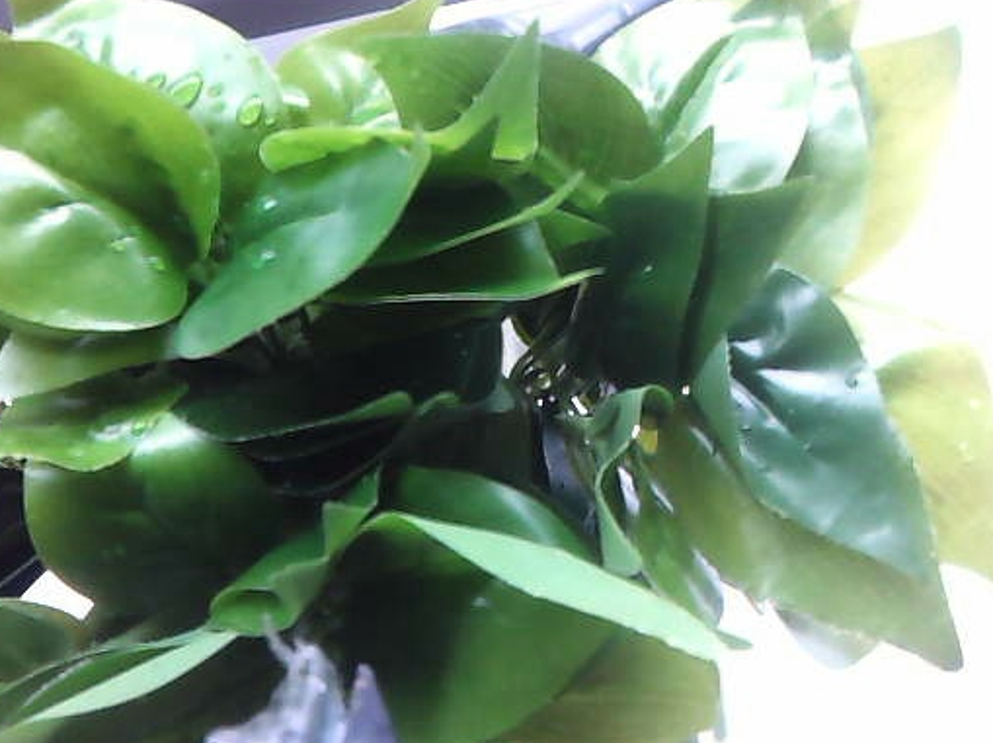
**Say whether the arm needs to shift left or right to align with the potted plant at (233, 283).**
Left.

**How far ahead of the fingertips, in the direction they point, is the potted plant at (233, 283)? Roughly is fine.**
The potted plant at (233, 283): 0.08 m.

